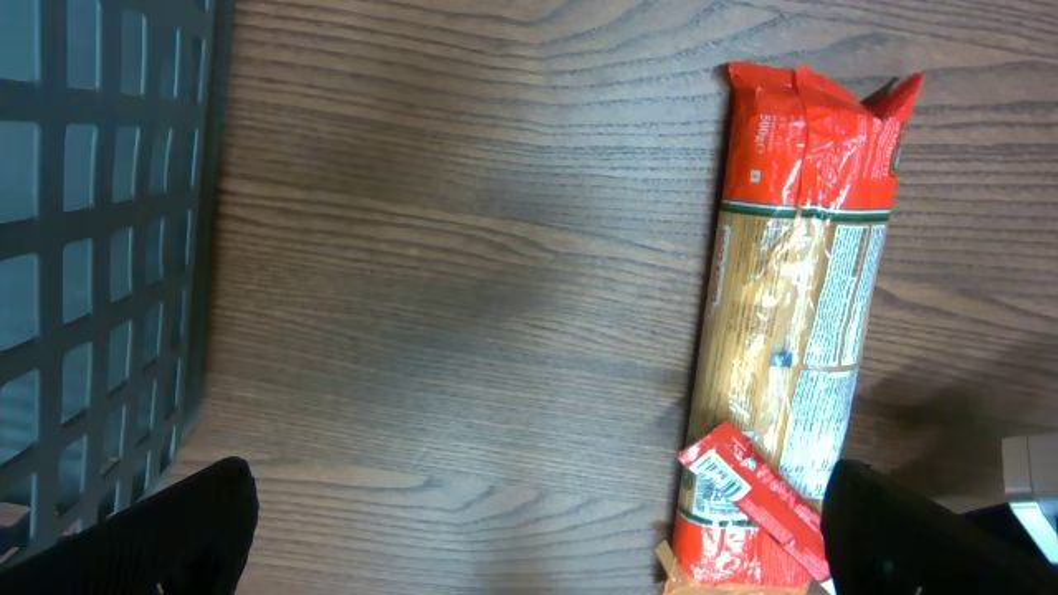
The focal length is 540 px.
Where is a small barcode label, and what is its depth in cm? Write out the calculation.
Pixel: (714, 471)
Opposite edges: (699, 459), (739, 498)
Size in pixels = sqrt((739 - 699)**2 + (498 - 459)**2) = 56 px
Actual size ~ 3.1 cm
Distance = focal length * actual size / size in pixels = 540 * 3.1 / 56 = 29.9 cm
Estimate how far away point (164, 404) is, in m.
0.262
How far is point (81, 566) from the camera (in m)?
0.061
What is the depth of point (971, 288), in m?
0.299
